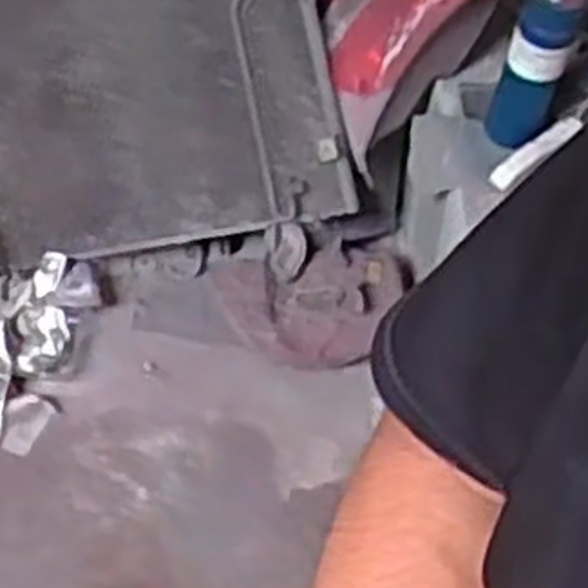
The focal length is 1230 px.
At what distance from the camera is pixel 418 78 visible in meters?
1.33

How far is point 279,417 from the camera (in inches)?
61.70

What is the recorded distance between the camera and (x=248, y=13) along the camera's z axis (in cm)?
138.3

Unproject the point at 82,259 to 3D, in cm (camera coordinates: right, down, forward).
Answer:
(-28.0, -4.6, 160.9)

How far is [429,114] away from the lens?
1.39 metres

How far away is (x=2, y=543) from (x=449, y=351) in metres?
1.25

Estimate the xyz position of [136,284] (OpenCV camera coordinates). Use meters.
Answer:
(-0.211, -0.012, 1.633)

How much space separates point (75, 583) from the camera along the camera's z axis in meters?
1.51

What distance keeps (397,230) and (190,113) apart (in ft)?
1.05

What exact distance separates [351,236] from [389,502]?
110.0 centimetres

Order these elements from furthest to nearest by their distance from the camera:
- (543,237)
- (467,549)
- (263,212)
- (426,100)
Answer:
(263,212)
(426,100)
(467,549)
(543,237)

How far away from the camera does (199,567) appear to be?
145.8 centimetres

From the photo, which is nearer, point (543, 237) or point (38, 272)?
point (543, 237)

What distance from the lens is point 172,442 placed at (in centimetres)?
157.3

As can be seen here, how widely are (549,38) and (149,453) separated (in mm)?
734

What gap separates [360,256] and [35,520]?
0.54 m

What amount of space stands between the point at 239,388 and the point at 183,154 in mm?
312

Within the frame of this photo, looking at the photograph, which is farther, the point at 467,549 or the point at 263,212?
the point at 263,212

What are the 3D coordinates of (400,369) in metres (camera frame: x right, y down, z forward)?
(0.036, 0.026, 0.421)

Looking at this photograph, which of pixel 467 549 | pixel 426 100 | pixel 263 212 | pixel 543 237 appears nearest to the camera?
pixel 543 237

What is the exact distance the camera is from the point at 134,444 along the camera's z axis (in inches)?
62.18

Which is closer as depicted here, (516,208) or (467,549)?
(516,208)

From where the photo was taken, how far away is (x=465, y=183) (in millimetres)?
1306
